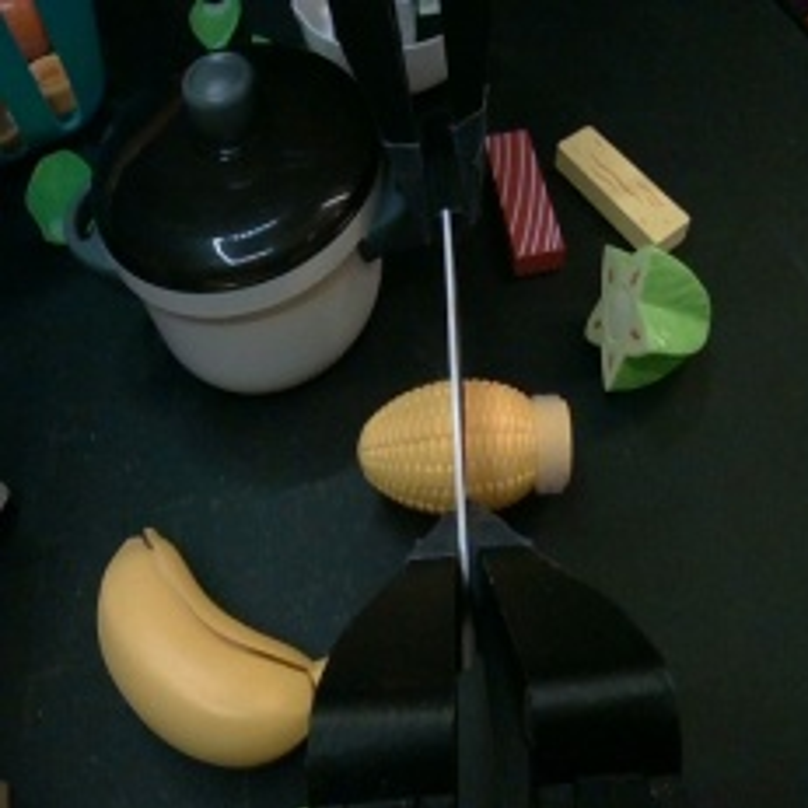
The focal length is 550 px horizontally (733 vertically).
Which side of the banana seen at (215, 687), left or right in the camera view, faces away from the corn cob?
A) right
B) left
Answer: B
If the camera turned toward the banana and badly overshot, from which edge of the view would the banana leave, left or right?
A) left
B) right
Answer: B
